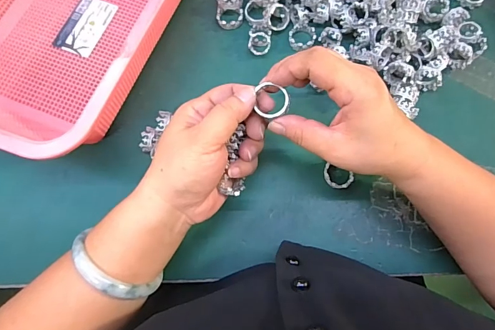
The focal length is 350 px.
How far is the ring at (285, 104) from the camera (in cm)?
26.4
